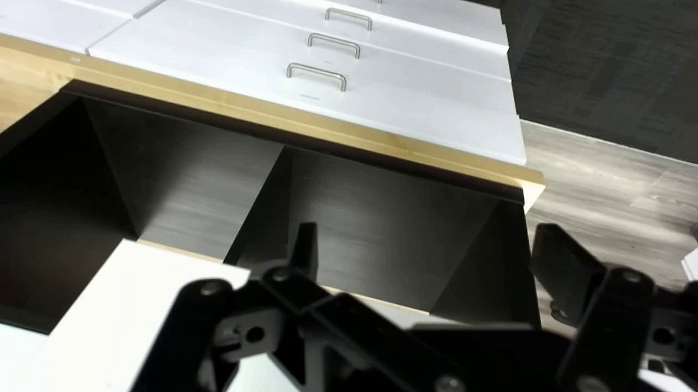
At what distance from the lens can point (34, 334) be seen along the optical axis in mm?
392

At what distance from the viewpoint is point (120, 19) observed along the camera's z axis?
2.519 ft

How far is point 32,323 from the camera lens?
39.8 cm

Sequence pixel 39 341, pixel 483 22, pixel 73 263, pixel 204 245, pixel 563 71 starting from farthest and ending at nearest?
pixel 563 71, pixel 483 22, pixel 204 245, pixel 73 263, pixel 39 341

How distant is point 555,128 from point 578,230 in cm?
61.9

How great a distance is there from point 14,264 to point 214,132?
13.12 inches

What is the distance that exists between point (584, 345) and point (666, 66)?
64.95 inches

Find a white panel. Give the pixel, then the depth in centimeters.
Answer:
[136,305], 20.4 centimeters

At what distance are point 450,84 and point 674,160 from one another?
1287mm

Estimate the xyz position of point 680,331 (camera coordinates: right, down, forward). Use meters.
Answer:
(0.092, 0.037, 0.111)

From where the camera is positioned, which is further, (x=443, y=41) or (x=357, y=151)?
(x=443, y=41)

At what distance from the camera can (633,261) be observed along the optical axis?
1971 millimetres

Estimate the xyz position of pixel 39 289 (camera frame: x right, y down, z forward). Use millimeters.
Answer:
(-477, 142, 613)

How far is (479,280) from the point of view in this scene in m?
0.69

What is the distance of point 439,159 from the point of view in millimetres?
642

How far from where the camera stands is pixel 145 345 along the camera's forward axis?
7.43 inches

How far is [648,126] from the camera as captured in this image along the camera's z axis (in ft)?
4.82
